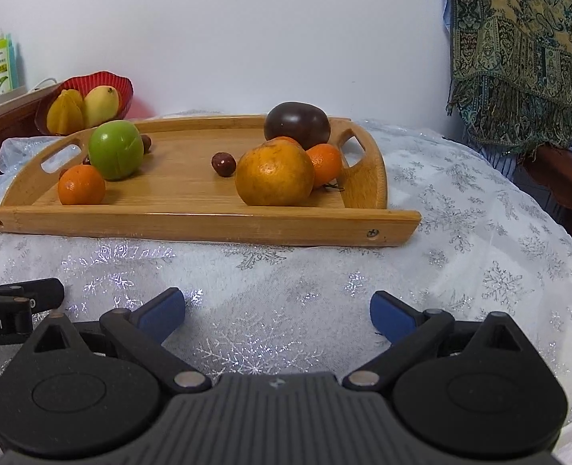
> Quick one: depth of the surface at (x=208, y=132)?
14.7 inches.
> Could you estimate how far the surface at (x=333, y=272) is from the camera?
6.8 inches.
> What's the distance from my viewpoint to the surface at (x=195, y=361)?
5.0 inches.
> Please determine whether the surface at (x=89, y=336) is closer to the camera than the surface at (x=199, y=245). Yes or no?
Yes.
